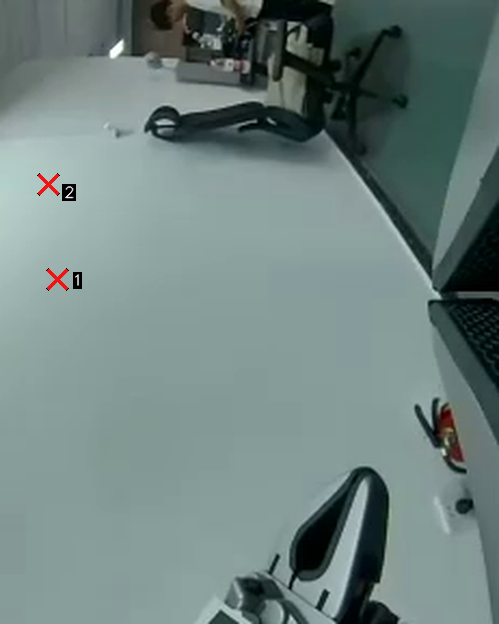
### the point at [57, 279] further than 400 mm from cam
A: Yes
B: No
A: Yes

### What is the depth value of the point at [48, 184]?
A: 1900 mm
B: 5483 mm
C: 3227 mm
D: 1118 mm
D: 1118 mm

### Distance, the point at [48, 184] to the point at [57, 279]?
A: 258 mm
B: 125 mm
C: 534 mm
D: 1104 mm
C: 534 mm

